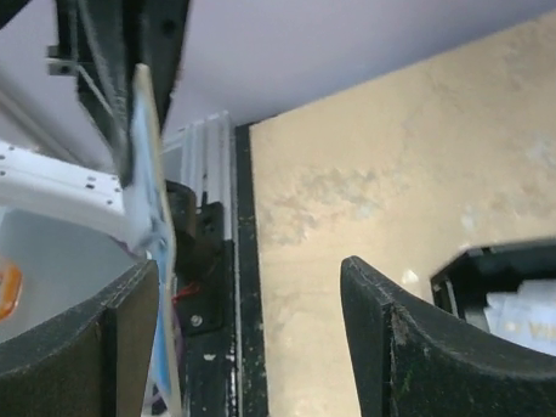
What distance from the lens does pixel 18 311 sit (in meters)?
0.753

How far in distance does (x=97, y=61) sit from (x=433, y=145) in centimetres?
48.6

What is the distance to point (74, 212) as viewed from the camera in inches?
19.84

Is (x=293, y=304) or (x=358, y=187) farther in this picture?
(x=358, y=187)

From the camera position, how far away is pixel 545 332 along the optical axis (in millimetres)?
435

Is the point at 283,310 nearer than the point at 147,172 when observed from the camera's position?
No

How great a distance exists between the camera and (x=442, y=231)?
0.555m

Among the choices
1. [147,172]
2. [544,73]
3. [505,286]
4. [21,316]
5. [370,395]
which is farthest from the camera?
[21,316]

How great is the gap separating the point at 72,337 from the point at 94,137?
823mm

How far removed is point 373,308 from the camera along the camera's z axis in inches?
4.28

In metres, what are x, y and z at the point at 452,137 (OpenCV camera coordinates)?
(0.223, -0.090, 0.623)

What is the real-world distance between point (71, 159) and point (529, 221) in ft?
2.407

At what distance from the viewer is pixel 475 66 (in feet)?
2.222

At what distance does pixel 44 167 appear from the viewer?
0.490 m

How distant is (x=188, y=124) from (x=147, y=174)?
628mm

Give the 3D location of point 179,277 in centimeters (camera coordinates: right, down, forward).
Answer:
(-13.2, 9.2, 62.6)

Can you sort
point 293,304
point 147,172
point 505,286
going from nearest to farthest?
point 147,172, point 505,286, point 293,304

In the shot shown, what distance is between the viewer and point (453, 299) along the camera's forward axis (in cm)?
46.4

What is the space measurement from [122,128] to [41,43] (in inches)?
22.27

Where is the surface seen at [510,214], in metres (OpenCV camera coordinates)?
(0.255, 0.007, 0.535)

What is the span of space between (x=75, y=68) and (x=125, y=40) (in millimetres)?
52

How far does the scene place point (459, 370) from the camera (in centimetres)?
6.5

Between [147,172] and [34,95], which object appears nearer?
[147,172]
